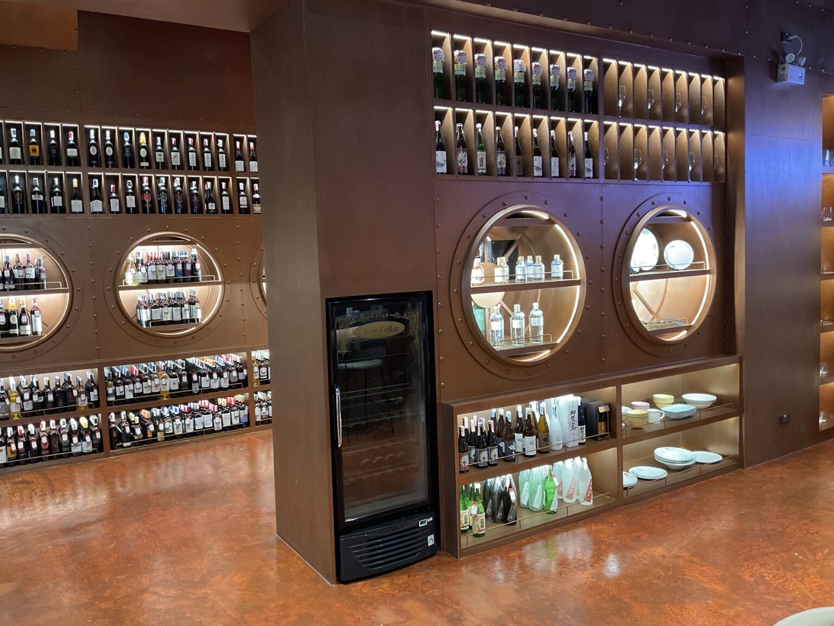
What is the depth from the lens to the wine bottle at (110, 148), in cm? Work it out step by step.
Edge pixels: (106, 129), (111, 168)
Physical size across the line of sight ≈ 33.7 cm
Apparent size = √((111 - 106)² + (168 - 129)²) = 39 px
Focal length ≈ 670 px
Distance = focal length · physical size / apparent size = 670 · 33.7 / 39 = 578.9 cm
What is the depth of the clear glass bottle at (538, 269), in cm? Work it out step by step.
Edge pixels: (538, 255), (538, 281)
Physical size across the line of sight ≈ 16.5 cm
Apparent size = 281 - 255 = 26 px
Distance = focal length · physical size / apparent size = 670 · 16.5 / 26 = 425.2 cm
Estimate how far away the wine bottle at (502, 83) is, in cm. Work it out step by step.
Edge pixels: (500, 55), (503, 105)
Physical size across the line of sight ≈ 29.7 cm
Apparent size = √((503 - 500)² + (105 - 55)²) = 50 px
Distance = focal length · physical size / apparent size = 670 · 29.7 / 50 = 398.0 cm
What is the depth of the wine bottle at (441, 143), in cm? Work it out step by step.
Edge pixels: (440, 121), (441, 174)
Physical size across the line of sight ≈ 29.2 cm
Apparent size = √((441 - 440)² + (174 - 121)²) = 53 px
Distance = focal length · physical size / apparent size = 670 · 29.2 / 53 = 369.1 cm
